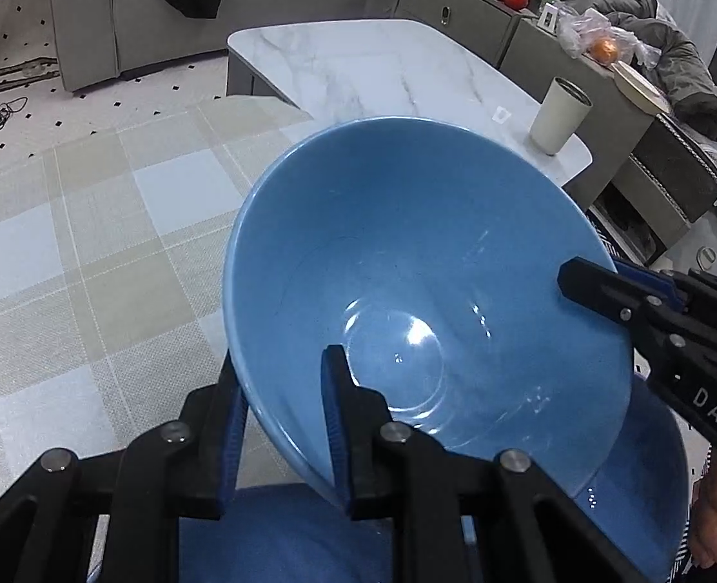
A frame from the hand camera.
Prompt: Which is nearer to the camera, would you say: the point at x=175, y=249 or the point at x=225, y=20?
Response: The point at x=175, y=249

Prompt: Which is nearer to the camera, would you say: the point at x=135, y=32 or the point at x=82, y=163?
Response: The point at x=82, y=163

Prompt: Which is nearer to the camera, would you say: the point at x=452, y=332 or the point at x=149, y=247?
Response: The point at x=452, y=332

Prompt: Is it more than 50cm from the camera to the point at x=70, y=226? True or false?
Response: False

